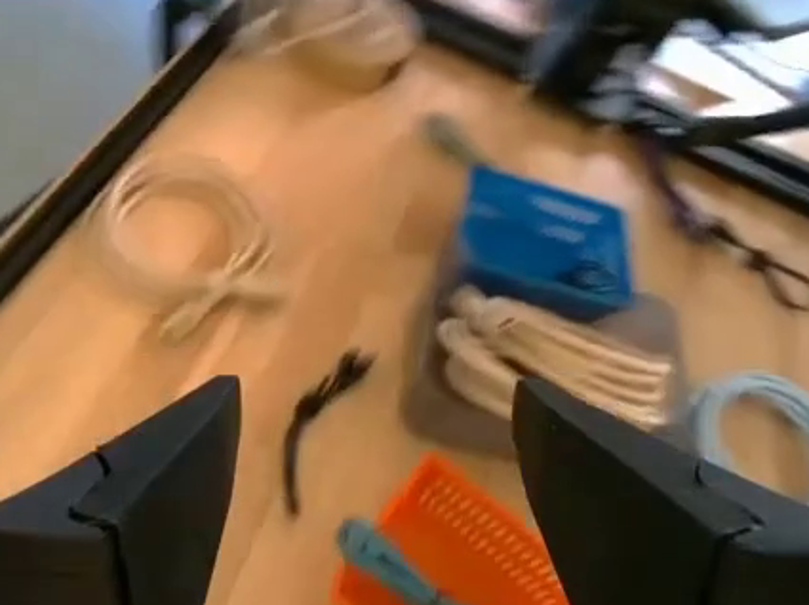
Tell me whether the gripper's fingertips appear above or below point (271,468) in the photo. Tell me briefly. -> The gripper's fingertips appear above point (271,468) in the photo.
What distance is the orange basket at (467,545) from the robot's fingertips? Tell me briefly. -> My estimate: 32 cm.
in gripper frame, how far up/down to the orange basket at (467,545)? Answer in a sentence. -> You'd move 22 cm down.
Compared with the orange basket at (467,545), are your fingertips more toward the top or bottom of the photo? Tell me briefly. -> The fingertips are closer to the top edge than the orange basket at (467,545).
